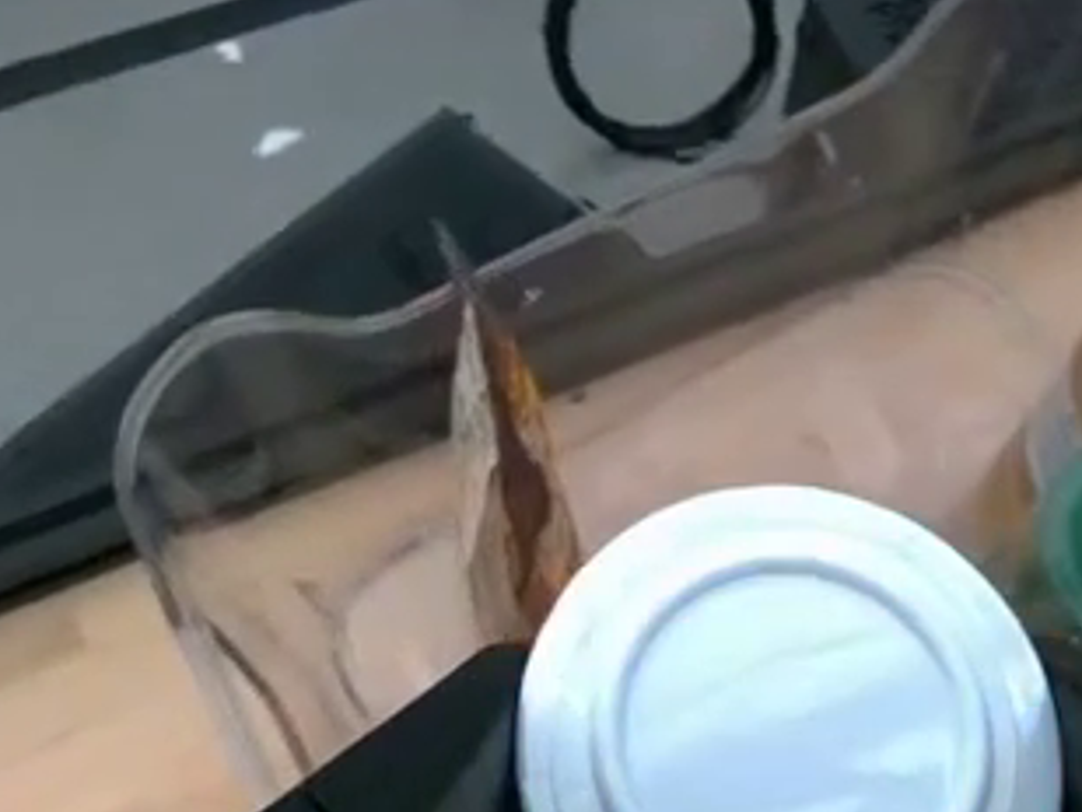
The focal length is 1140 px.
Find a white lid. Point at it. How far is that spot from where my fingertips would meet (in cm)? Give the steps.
Where the fingertips would meet: at (762, 680), depth ≈ 11.0 cm
White lid: at (793, 757), depth ≈ 9.1 cm
Forward = object depth - fingertip depth = 9.1 - 11.0 = -1.9 cm
Right of the fingertips ≈ 0.1 cm
Down from the fingertips ≈ 0.3 cm
Distance = √(forward² + right² + down²) = √((-1.9)² + 0.1² + 0.3²) = 1.9 cm
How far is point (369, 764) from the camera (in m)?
0.079
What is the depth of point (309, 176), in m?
1.393
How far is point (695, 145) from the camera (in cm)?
137.8
